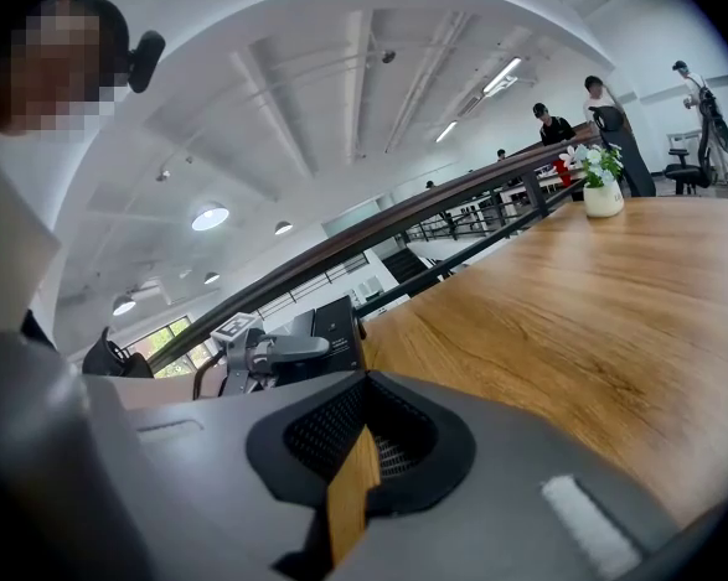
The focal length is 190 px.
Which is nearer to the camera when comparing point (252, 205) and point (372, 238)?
point (372, 238)

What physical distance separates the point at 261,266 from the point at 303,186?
9.654 ft

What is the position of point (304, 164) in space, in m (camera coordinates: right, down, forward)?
(-1.573, -3.303, 4.211)

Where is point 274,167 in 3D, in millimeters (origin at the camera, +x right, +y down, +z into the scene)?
(-2186, -2966, 3799)

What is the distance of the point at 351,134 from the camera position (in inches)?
143.79

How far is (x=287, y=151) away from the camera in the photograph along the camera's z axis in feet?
11.46

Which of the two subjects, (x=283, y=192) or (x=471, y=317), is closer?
(x=471, y=317)

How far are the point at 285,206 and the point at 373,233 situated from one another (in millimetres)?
5730

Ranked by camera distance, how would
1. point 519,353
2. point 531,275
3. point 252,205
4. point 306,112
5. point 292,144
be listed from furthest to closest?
point 252,205, point 292,144, point 306,112, point 531,275, point 519,353

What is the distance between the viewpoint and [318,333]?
0.28 meters

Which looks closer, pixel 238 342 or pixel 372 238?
pixel 238 342

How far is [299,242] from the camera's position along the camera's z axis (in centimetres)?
584.4

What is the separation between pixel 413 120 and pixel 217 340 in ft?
19.88

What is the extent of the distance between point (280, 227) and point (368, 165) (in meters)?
3.29

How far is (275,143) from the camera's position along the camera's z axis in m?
3.03

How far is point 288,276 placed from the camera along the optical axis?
1.691 ft

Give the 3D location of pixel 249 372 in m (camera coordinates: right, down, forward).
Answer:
(-0.148, 0.108, 0.214)

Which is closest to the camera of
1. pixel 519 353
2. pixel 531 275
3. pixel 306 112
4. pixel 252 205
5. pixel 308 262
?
pixel 519 353

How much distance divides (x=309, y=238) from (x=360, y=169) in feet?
9.01

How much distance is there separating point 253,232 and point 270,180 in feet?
5.75

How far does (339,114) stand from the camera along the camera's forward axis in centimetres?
297.2

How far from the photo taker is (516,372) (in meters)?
0.18

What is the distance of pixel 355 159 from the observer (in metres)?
4.93
